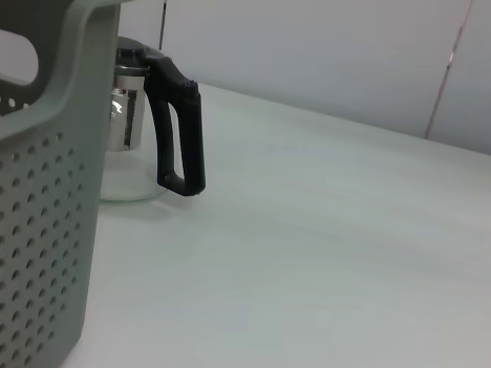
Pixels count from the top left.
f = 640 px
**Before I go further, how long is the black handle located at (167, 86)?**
about 10.9 cm

